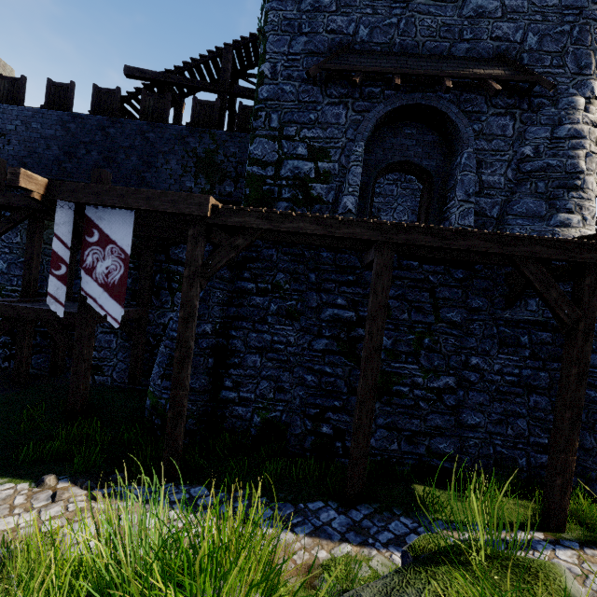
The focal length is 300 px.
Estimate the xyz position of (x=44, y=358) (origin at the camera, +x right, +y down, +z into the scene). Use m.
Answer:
(-10.19, 2.41, 11.97)

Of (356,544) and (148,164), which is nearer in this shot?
(356,544)

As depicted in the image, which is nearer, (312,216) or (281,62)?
(312,216)

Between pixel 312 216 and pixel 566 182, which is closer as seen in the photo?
pixel 312 216

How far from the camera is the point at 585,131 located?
26.8ft

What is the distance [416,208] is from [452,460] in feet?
42.3

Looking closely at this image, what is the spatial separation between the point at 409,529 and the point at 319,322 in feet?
15.9

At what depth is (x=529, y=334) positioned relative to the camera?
796 centimetres

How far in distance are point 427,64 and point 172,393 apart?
10781 millimetres

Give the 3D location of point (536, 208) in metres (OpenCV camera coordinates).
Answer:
(6.58, -2.49, 8.24)

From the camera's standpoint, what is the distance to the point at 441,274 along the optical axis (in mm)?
8445

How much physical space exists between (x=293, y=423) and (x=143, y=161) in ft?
35.3

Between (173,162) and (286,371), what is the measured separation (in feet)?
29.3

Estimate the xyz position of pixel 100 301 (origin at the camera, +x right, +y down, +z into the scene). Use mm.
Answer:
(-4560, 75, 6867)

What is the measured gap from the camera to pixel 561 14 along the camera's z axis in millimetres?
8336

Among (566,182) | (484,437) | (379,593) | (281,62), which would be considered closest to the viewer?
(379,593)

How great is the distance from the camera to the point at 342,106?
890 centimetres

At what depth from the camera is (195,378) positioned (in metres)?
7.92

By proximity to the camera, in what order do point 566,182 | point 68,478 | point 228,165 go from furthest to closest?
point 228,165, point 566,182, point 68,478

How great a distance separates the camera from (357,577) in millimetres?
4582

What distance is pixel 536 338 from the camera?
7883 mm

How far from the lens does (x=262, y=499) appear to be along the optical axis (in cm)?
602

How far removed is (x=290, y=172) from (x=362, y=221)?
4101mm
